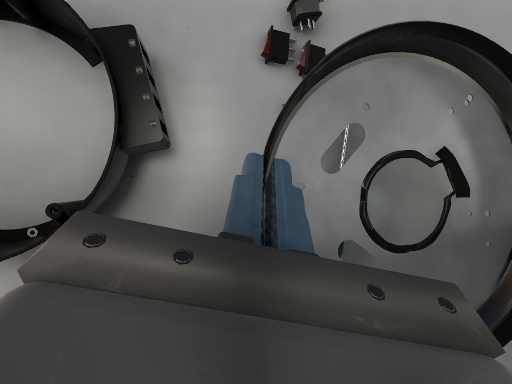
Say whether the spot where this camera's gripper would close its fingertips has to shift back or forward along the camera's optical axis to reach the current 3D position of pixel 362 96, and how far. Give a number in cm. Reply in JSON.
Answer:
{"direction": "forward", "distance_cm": 2.4}

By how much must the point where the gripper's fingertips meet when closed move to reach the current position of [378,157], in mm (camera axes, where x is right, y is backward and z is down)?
(85, -27, -12)

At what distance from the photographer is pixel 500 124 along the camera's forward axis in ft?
0.647

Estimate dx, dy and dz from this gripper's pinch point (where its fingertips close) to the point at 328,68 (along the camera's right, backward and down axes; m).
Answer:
(0.043, -0.011, -0.069)

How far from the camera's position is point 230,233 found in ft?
0.267

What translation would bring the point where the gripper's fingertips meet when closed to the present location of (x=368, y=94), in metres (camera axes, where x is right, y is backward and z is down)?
(0.076, -0.025, -0.057)

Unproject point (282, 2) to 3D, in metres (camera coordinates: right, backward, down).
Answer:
(0.028, -0.258, -0.202)

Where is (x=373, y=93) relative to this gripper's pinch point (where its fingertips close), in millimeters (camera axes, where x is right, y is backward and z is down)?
(80, -25, -58)

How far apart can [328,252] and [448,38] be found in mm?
172

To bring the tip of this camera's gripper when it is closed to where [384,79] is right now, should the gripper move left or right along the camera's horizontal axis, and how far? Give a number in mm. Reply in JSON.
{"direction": "right", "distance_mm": 89}

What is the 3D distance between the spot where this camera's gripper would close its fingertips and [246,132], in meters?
0.115

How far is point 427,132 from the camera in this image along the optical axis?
0.610 feet

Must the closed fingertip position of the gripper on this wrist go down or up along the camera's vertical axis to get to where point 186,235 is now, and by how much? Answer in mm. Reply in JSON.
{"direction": "down", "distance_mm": 25}

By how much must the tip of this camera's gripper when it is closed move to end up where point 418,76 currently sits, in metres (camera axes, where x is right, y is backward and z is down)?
(0.117, -0.031, -0.073)

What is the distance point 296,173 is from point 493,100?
0.574 ft

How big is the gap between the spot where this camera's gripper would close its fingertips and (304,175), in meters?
0.034

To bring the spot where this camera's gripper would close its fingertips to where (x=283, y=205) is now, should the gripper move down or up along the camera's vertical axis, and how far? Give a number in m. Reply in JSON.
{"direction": "down", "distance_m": 0.020}

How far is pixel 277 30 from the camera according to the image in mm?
245

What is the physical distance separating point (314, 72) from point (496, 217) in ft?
0.640

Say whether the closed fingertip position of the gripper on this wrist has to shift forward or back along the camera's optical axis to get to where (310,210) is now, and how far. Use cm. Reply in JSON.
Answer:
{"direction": "forward", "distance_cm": 2.0}
